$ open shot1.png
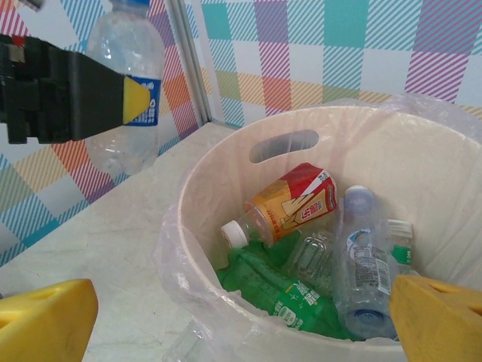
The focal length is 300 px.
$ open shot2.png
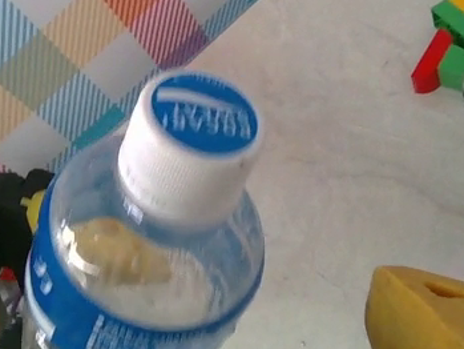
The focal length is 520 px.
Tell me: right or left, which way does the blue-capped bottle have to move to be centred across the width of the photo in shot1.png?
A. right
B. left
B. left

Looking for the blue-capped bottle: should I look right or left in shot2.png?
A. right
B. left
B. left

